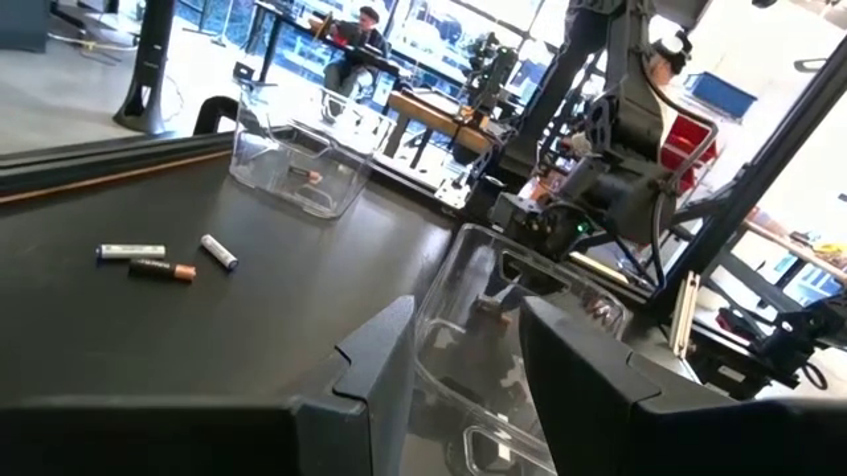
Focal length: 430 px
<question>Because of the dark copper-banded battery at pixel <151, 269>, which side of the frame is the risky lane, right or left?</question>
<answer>left</answer>
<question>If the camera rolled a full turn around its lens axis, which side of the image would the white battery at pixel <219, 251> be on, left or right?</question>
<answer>left</answer>
